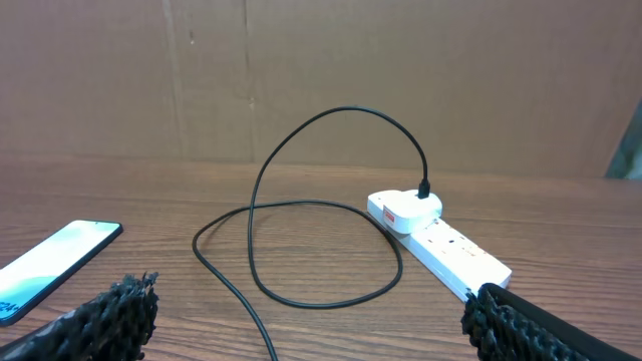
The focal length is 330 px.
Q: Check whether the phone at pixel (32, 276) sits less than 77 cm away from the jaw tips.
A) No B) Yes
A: B
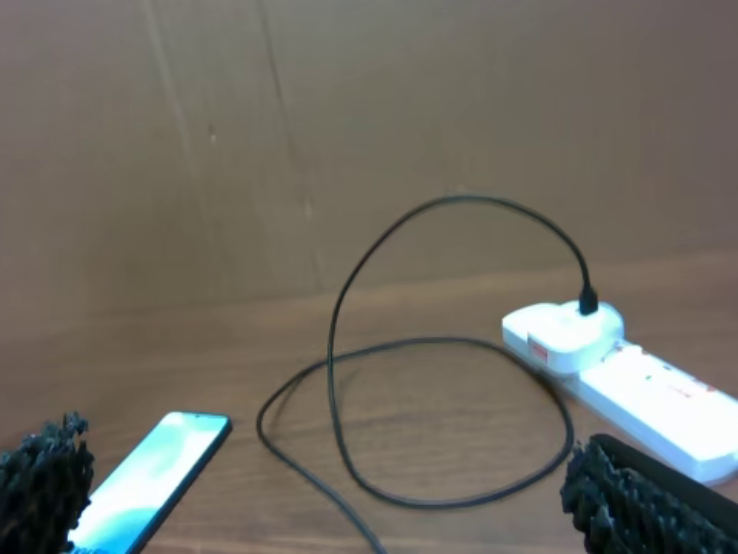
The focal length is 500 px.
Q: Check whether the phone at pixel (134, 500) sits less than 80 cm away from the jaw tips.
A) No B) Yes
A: B
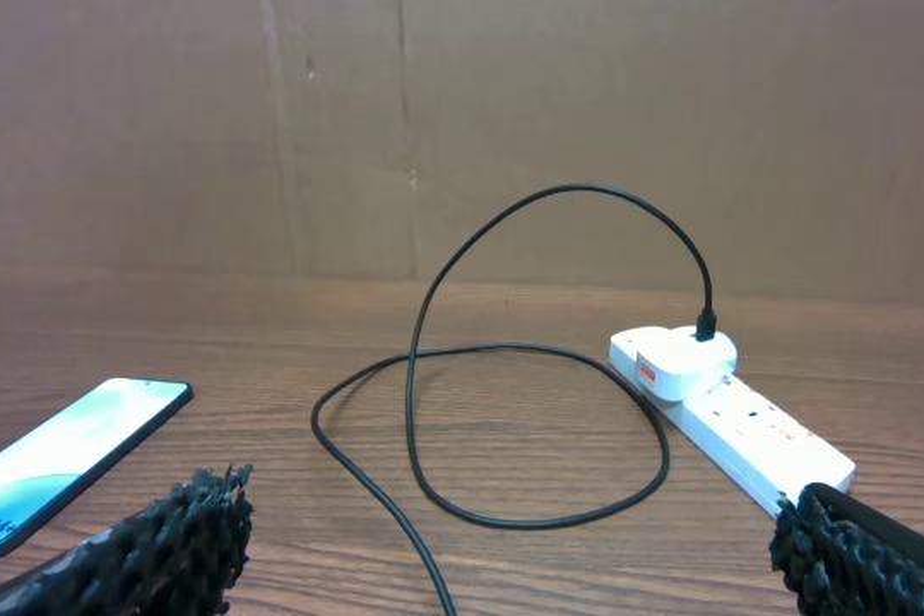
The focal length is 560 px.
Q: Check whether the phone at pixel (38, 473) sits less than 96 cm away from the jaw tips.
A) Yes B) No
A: A
